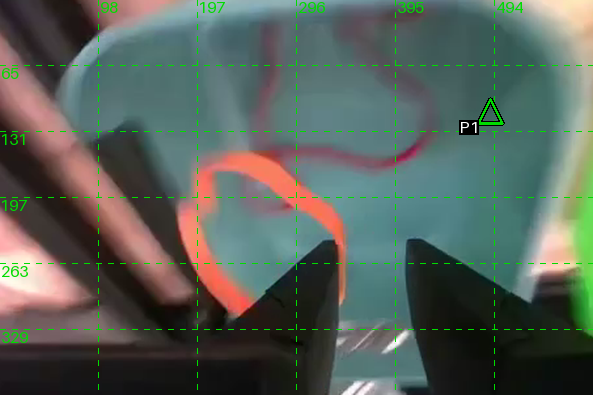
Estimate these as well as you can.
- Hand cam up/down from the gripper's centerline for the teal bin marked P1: Up.
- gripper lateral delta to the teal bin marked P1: 39 millimetres to the right.
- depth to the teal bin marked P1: 136 millimetres.
